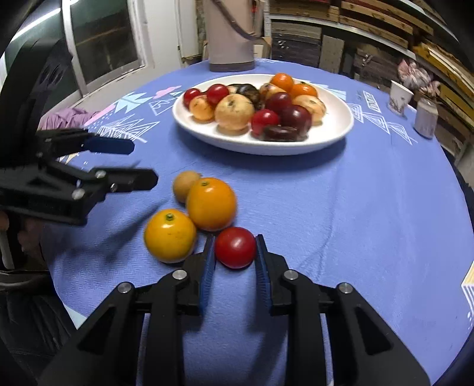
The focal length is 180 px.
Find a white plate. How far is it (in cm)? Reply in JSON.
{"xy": [338, 121], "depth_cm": 21.2}
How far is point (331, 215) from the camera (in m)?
0.142
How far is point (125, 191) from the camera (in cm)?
11.1
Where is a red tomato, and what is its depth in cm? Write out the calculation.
Pixel: (236, 247)
Opposite edges: (235, 226), (235, 268)
Size in the image = 268 - 226 = 42 px
Actual size ≈ 2.7 cm
Distance = focal length * actual size / size in the image = 180 * 2.7 / 42 = 11.6 cm
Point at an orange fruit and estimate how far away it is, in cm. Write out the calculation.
Pixel: (211, 201)
Opposite edges: (206, 230), (216, 178)
Size in the image = sqrt((216 - 206)^2 + (230 - 178)^2) = 53 px
Actual size ≈ 3.7 cm
Distance = focal length * actual size / size in the image = 180 * 3.7 / 53 = 12.6 cm
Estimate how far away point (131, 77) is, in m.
1.013
